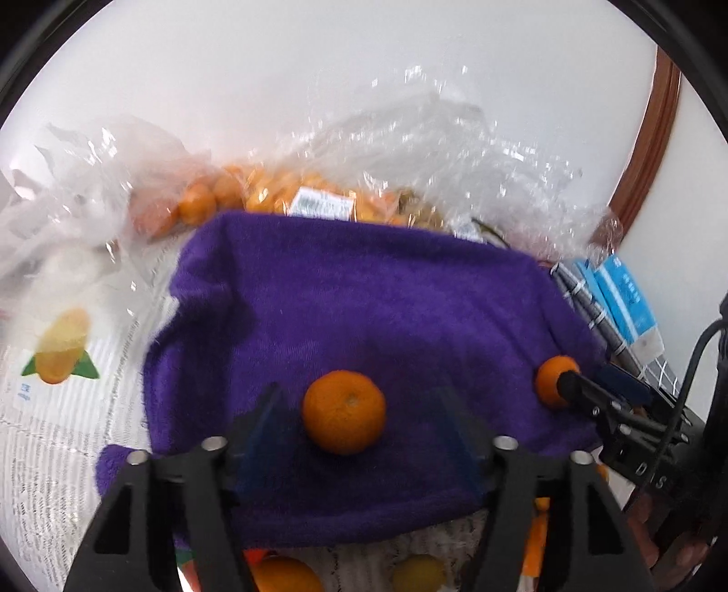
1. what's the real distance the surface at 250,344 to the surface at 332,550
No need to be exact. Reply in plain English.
About 12 centimetres, straight-line.
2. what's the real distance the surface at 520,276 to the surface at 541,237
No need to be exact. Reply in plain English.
About 13 centimetres, straight-line.
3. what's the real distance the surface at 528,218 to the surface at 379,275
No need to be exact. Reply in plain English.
About 29 centimetres, straight-line.
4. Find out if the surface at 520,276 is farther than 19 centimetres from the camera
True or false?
true
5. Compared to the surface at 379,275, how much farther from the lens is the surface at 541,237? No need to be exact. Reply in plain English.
I'd say 10 centimetres.
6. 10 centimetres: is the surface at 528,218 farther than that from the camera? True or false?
true
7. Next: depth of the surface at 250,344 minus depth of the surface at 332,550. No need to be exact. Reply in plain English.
6 centimetres, approximately.
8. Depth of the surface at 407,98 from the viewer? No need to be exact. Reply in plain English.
26 centimetres from the camera.
